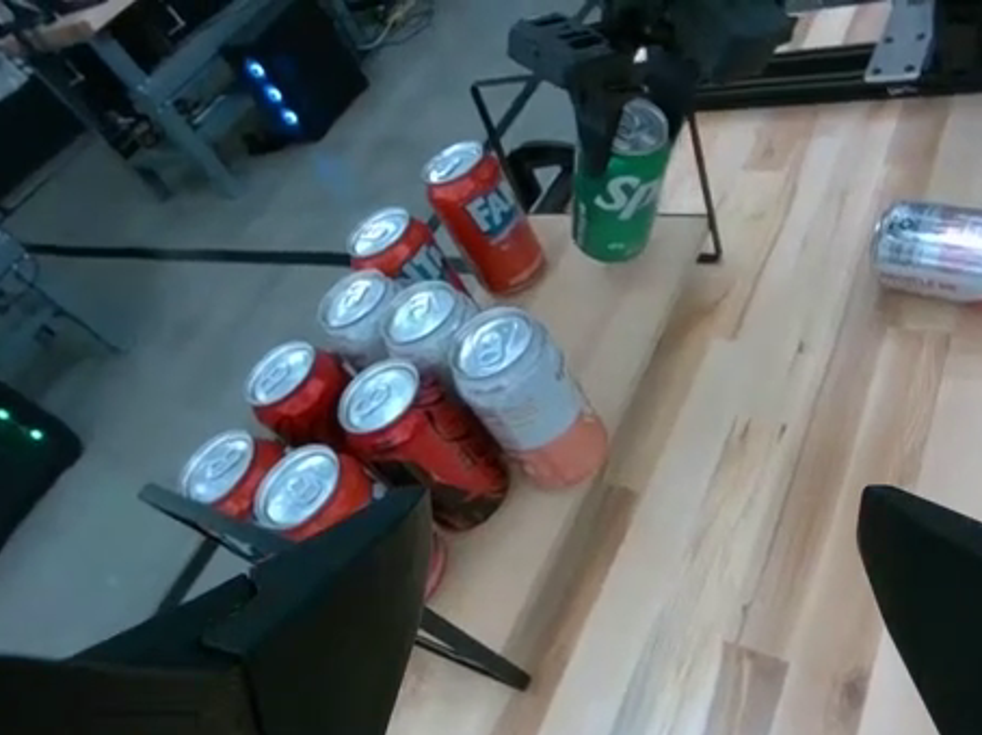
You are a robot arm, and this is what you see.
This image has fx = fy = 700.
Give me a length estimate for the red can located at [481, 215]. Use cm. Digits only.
13.0

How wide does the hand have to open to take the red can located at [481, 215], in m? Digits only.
0.059

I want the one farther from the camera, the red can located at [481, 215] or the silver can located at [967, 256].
red can

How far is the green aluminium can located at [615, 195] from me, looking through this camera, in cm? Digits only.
49.8

